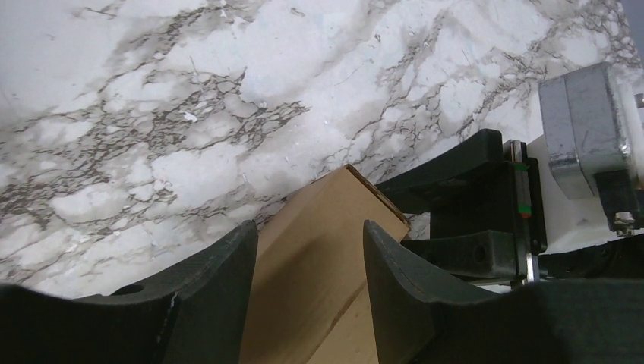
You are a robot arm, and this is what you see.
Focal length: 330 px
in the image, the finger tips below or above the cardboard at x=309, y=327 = above
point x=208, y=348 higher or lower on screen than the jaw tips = lower
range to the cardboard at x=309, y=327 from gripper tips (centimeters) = 4.9
